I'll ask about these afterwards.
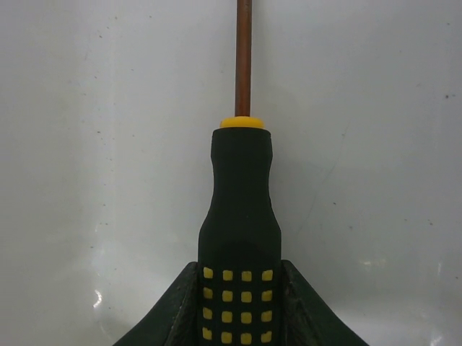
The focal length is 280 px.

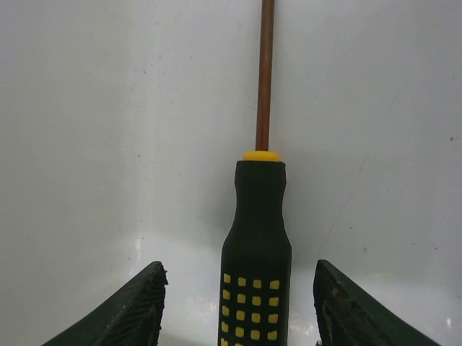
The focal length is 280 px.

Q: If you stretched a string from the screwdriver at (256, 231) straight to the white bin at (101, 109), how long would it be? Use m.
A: approximately 0.10 metres
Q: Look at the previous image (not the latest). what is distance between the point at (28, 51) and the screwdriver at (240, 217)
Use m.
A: approximately 0.12 metres
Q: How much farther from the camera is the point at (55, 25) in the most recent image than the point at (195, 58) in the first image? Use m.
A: 0.04 metres
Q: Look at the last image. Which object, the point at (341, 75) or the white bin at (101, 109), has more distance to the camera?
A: the white bin at (101, 109)
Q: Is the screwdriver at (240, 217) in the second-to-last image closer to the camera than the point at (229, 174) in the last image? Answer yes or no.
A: yes
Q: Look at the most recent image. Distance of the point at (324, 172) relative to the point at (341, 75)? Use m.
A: approximately 0.04 metres
